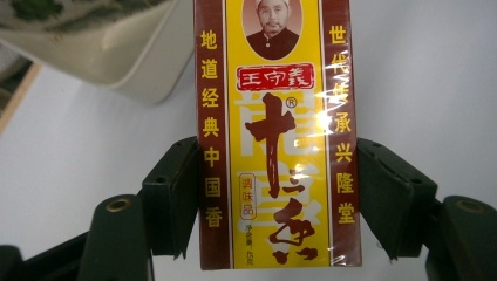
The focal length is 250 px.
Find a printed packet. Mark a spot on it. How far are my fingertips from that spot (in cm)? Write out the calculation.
Where the fingertips would meet: pixel (271, 154), depth ≈ 11.2 cm
Printed packet: pixel (278, 217), depth ≈ 8.4 cm
Ahead = object depth − fingertip depth = 8.4 − 11.2 = -2.8 cm
Right of the fingertips ≈ 0.0 cm
Down from the fingertips ≈ 1.9 cm
Straight-line distance = √(ahead² + right² + down²) = √((-2.8)² + 0.0² + 1.9²) = 3.4 cm
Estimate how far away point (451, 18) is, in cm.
15.8
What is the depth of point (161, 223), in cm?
6.4
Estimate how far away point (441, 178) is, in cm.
13.9
